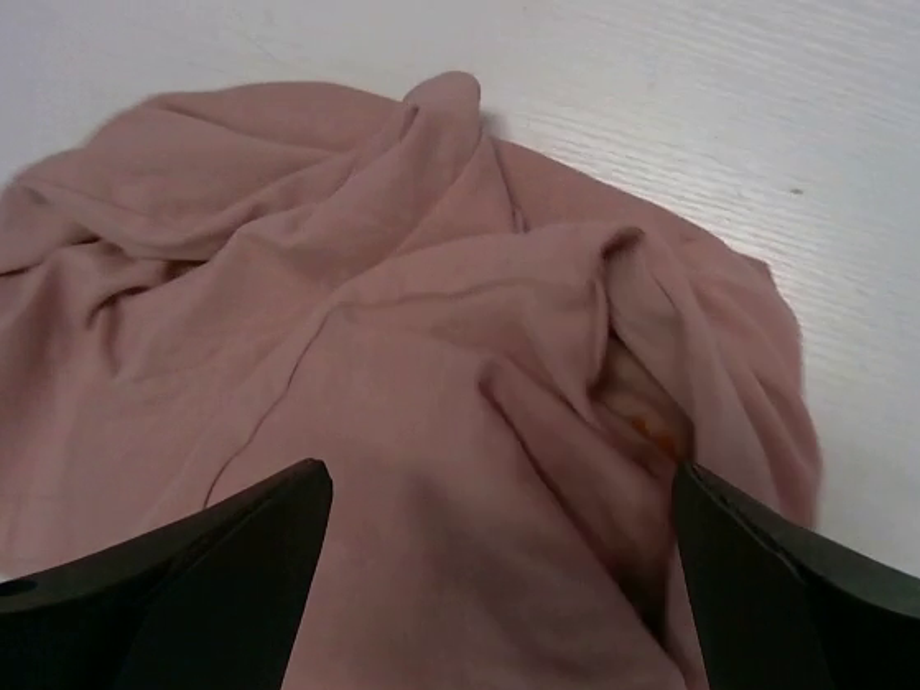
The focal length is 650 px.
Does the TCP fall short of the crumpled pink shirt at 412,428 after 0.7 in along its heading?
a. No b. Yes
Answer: b. Yes
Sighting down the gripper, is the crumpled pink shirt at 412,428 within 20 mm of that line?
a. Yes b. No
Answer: b. No
